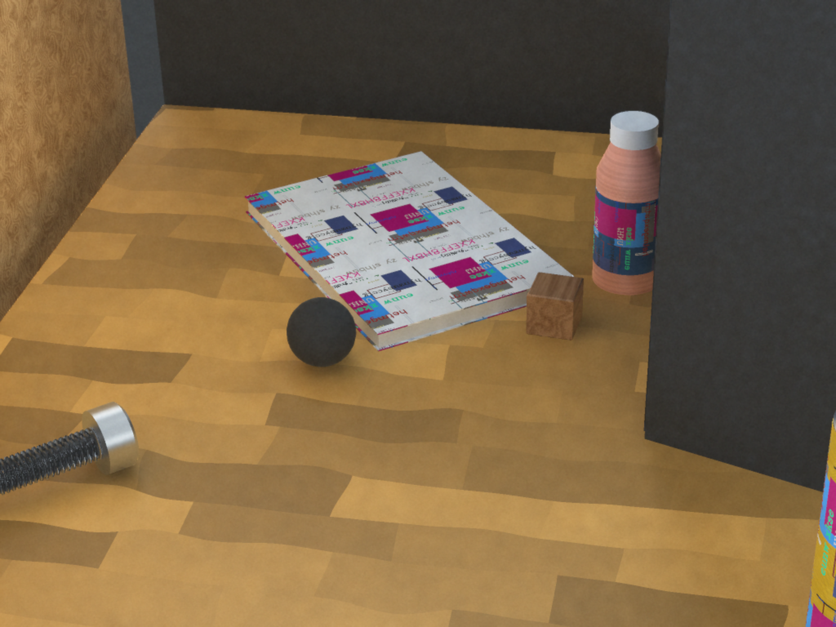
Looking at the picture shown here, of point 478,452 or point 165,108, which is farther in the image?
point 165,108

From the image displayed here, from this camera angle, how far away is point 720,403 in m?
0.948

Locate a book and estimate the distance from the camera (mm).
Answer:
(402, 247), 1155 mm

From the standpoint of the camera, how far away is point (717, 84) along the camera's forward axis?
2.808 feet

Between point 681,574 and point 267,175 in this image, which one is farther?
point 267,175

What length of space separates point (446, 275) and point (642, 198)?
0.451 feet

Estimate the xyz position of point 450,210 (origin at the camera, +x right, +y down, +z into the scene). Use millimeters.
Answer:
(23, -72, 1199)

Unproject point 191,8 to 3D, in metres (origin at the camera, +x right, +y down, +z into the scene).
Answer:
(-0.182, -0.245, 1.377)

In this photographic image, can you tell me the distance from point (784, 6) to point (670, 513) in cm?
28.0

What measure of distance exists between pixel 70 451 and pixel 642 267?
391mm

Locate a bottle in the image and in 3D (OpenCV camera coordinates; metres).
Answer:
(627,206), at (0.133, -0.068, 1.088)

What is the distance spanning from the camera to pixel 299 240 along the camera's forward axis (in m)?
1.166

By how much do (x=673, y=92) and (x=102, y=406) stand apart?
0.360 meters

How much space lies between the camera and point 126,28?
3.994 m

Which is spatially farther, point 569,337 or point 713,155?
point 569,337

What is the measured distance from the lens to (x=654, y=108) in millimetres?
1345

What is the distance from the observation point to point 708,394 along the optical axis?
3.115ft

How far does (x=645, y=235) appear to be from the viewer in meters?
1.101

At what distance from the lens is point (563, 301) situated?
3.488ft
